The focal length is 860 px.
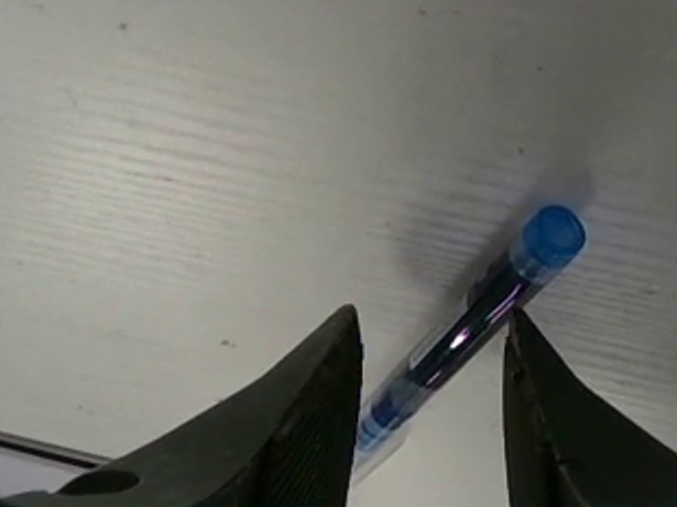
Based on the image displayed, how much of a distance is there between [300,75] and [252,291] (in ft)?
0.223

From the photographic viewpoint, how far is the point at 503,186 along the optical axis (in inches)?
5.41

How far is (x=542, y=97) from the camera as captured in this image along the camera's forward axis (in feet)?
0.394

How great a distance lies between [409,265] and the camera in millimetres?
163

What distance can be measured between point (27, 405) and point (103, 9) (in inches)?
7.47

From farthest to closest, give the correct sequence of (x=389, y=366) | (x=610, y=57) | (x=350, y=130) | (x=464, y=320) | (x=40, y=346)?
1. (x=40, y=346)
2. (x=389, y=366)
3. (x=464, y=320)
4. (x=350, y=130)
5. (x=610, y=57)

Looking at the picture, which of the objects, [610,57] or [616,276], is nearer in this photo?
[610,57]

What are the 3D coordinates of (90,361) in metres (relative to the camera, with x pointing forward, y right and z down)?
(0.248, -0.067, 0.030)

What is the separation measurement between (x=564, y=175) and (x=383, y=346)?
0.073 meters

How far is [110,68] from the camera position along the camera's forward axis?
0.147 metres

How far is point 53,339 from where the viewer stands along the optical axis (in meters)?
0.245

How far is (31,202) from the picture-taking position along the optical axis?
189 mm

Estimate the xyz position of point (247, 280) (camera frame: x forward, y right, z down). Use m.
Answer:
(0.187, -0.019, 0.006)

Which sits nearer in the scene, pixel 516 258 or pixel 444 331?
pixel 516 258

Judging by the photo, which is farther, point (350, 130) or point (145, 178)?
point (145, 178)

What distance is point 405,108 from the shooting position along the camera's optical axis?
131 mm

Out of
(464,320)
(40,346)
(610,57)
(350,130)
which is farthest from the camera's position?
(40,346)

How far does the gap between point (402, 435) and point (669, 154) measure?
123 mm

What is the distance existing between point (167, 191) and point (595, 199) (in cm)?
8.2

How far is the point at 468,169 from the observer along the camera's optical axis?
137mm

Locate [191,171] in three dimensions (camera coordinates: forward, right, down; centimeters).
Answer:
(16.2, -2.6, -1.5)

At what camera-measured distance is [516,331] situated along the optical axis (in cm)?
13.2

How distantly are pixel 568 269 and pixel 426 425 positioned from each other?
80 millimetres
